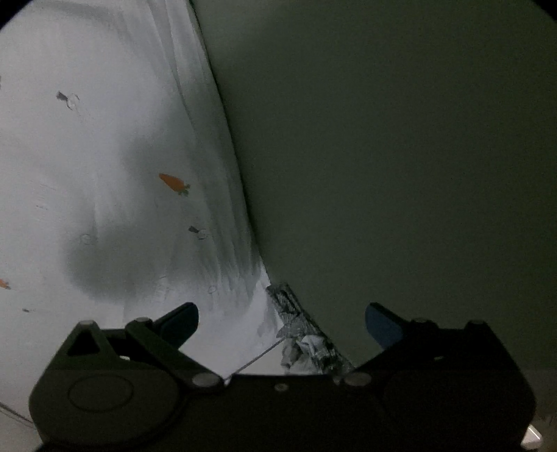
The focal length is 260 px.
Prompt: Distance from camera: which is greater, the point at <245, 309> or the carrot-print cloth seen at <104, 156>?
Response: the point at <245, 309>

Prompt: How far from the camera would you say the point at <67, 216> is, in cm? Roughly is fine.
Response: 37 cm

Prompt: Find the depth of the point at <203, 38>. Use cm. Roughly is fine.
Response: 34 cm

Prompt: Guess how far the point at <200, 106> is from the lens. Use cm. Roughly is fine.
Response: 42 cm

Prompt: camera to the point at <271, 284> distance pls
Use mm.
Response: 739 mm

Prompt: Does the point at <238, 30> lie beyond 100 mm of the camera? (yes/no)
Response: yes

